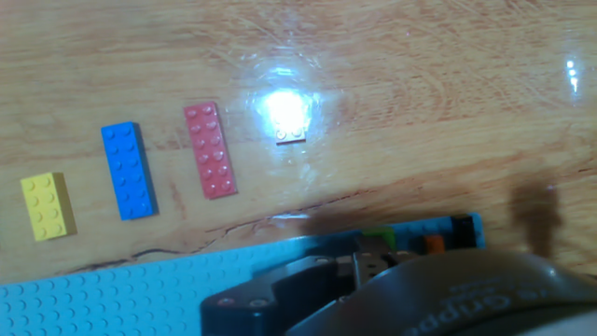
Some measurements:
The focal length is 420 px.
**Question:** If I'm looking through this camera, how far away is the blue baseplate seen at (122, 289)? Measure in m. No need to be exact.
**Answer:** 0.22 meters

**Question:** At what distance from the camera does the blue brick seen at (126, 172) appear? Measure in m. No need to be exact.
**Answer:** 0.21 meters

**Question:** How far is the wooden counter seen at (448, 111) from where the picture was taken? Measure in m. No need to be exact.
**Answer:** 0.23 meters

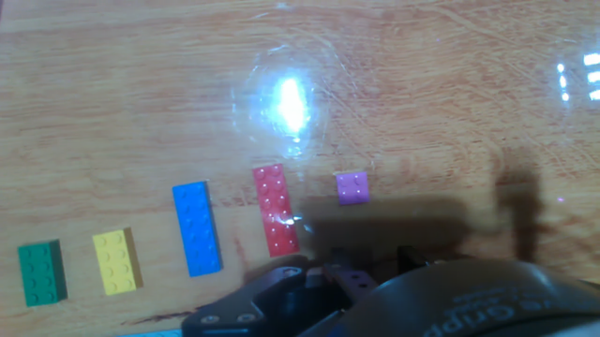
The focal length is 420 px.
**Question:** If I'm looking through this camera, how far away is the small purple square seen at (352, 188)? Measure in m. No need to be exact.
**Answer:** 0.23 meters

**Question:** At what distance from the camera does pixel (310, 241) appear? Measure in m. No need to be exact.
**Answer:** 0.23 meters

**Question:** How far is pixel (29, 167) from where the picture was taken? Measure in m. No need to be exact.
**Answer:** 0.23 meters

